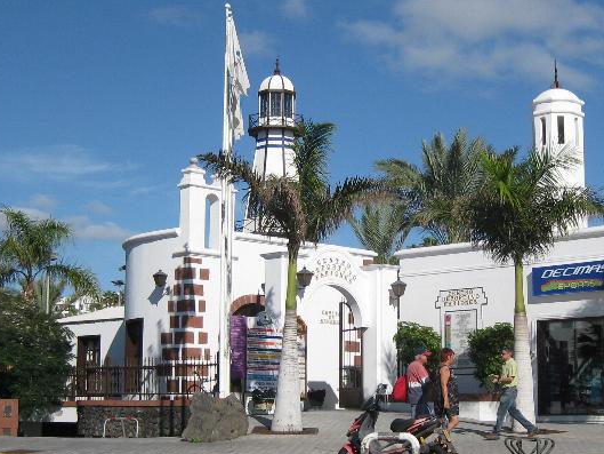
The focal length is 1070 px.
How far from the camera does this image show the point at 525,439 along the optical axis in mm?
17051

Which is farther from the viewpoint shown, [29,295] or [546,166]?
[29,295]

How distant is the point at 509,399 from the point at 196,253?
10.3 metres

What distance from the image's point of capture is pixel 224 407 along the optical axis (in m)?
19.1

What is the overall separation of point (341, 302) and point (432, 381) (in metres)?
12.3

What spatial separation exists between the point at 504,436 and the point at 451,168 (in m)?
27.1

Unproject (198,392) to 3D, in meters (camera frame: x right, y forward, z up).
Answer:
(-1.89, 19.74, -3.03)

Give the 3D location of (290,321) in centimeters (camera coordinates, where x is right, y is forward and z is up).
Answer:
(-21, 1971, -174)

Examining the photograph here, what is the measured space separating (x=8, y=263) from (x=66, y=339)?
42.5 ft

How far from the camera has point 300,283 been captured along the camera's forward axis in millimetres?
26453

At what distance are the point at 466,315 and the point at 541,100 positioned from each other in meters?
25.0

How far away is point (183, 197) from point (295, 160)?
6712 mm

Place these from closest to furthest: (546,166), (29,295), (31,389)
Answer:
(546,166) < (31,389) < (29,295)

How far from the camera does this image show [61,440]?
21.0 meters

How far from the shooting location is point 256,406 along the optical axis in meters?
24.6

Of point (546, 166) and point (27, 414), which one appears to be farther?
point (27, 414)

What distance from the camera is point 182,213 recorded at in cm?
2674

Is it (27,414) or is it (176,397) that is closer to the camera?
(176,397)

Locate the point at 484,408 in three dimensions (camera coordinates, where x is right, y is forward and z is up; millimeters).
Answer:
(4021, 23403, -4000)

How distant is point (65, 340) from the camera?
27812 millimetres

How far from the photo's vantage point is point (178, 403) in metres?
21.7

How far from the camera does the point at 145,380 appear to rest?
25620 mm

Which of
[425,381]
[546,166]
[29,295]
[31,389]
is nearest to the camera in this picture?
[425,381]
